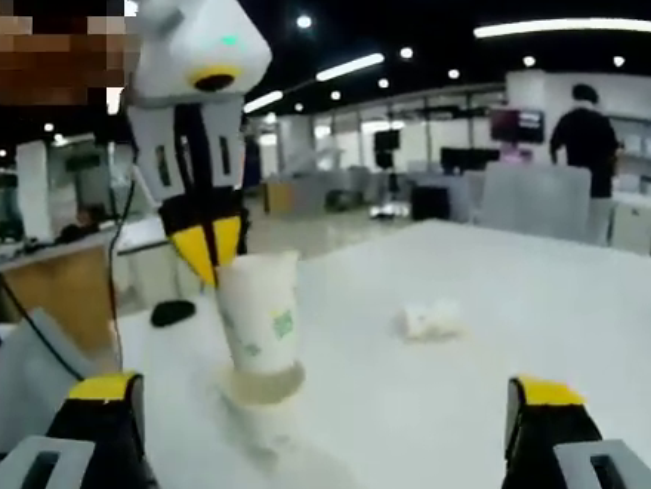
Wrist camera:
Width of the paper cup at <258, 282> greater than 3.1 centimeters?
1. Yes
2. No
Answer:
1.
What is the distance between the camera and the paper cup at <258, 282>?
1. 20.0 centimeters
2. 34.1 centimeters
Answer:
1.
